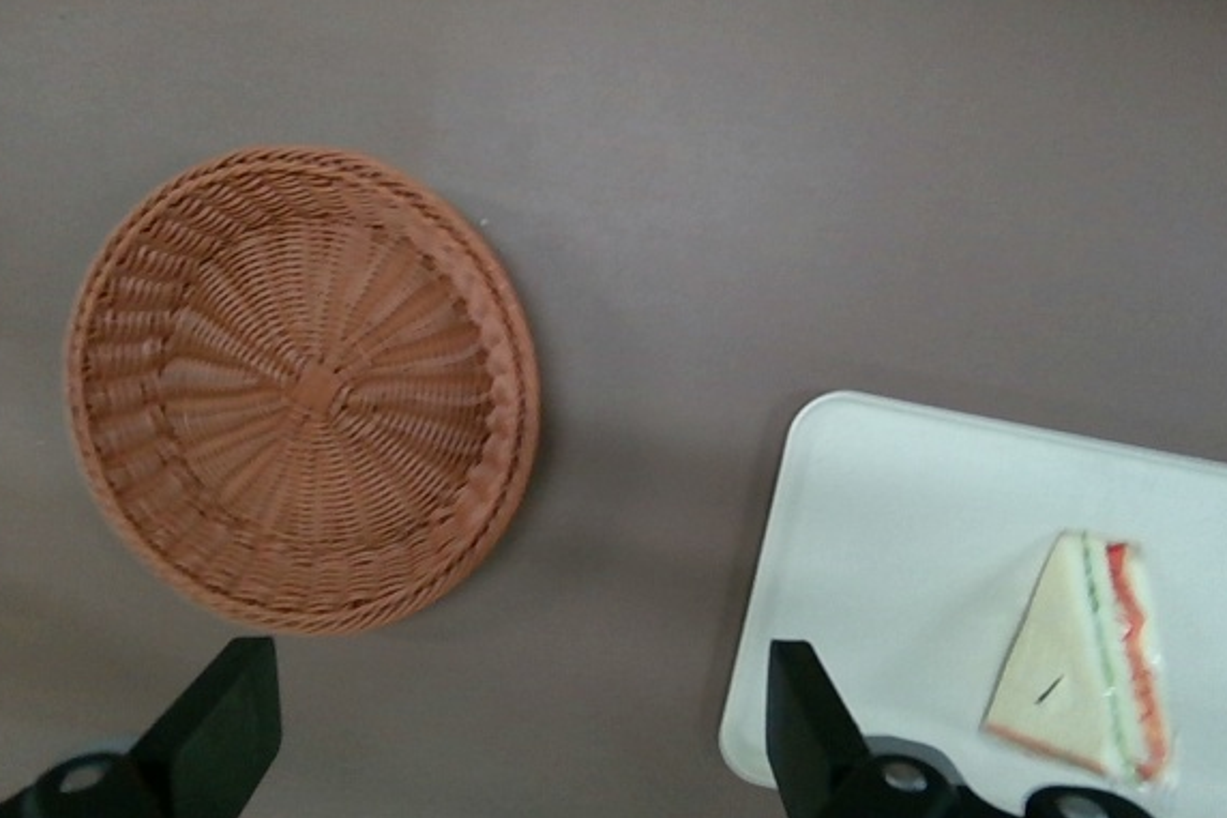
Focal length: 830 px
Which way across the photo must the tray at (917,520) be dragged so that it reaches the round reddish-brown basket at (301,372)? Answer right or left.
Left
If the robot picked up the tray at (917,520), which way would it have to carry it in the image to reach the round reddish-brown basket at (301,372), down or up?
Up
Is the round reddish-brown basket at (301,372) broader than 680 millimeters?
No
